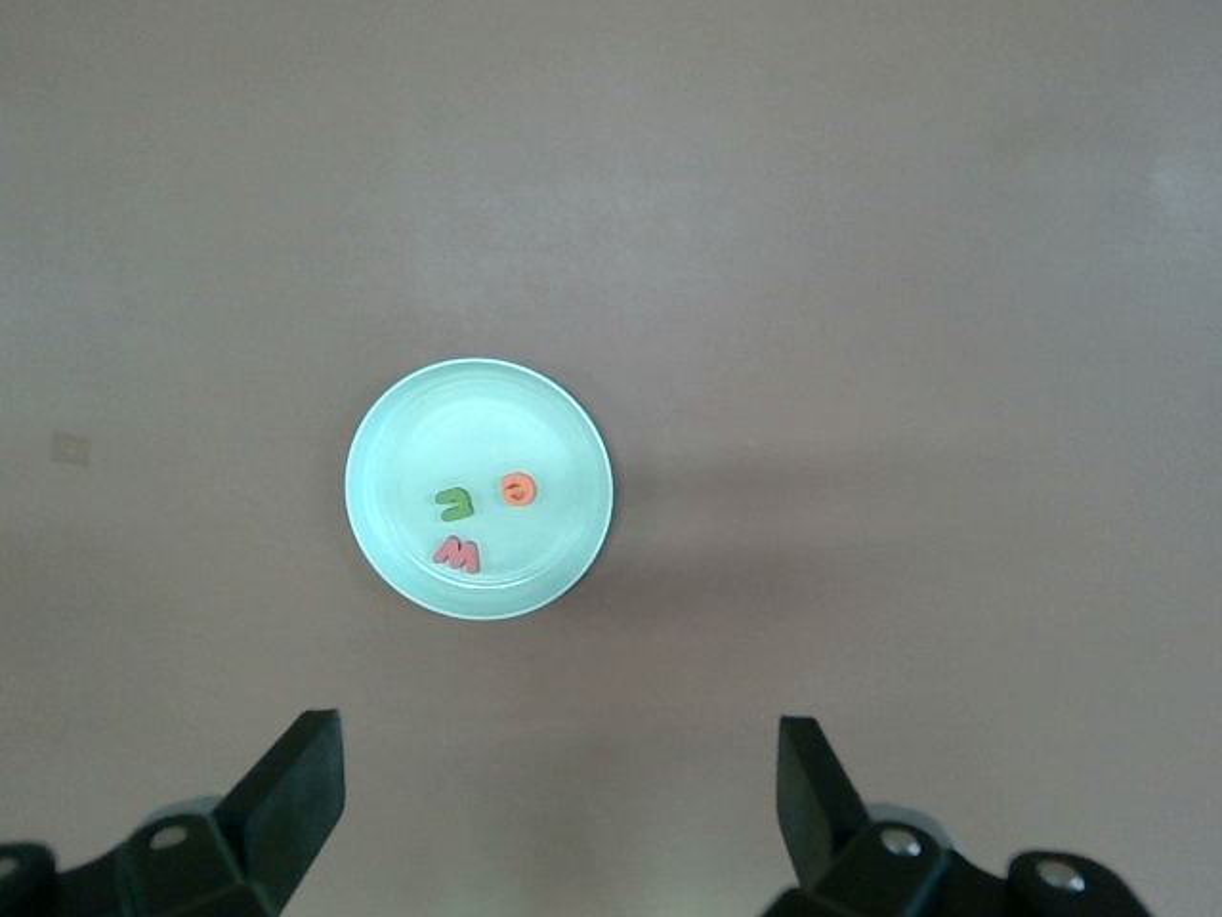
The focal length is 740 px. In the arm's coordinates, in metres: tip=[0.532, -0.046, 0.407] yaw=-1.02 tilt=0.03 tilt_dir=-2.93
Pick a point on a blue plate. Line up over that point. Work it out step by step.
Blue plate: at (478, 486)
Going straight down, the gripper lands at: (601, 467)
Error right in the picture ≈ -0.094 m
Error up in the picture ≈ -0.016 m
Picture right, in the arm's axes = (cos(yaw), sin(yaw)) = (cos(-1.02), sin(-1.02)) = (0.523, -0.852)
Picture up, in the arm's axes = (-sin(yaw), cos(yaw)) = (0.852, 0.523)
Move = error right * picture right + error up * picture up = -0.094 * (0.523, -0.852) + (-0.016) * (0.852, 0.523) = (-0.063, 0.072) m
New position = tip + move = (0.532, -0.046) + (-0.063, 0.072) = (0.469, 0.026) m
Distance to move = sqrt((-0.063)^2 + 0.072^2) = 0.096 m
Lined up already (within 0.02 m)? 0.096 >= 0.02, so no
